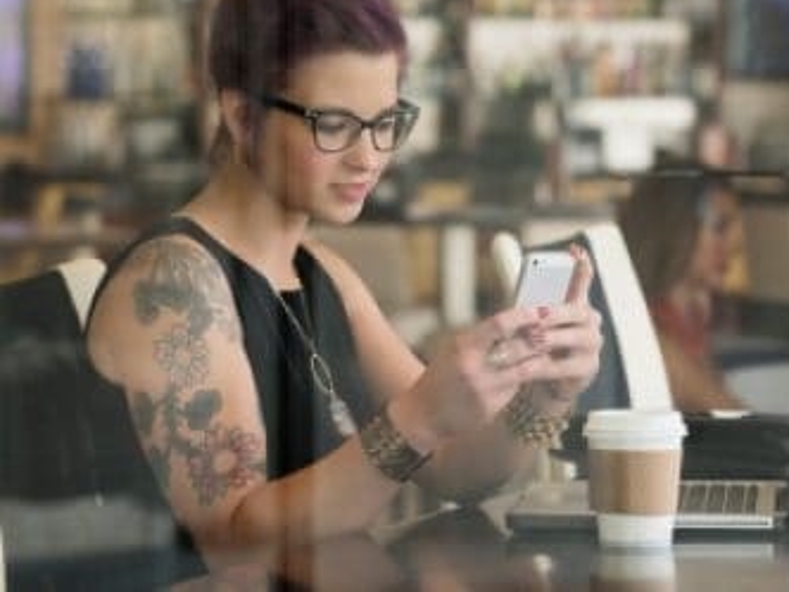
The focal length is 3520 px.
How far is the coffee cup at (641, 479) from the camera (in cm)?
244.3
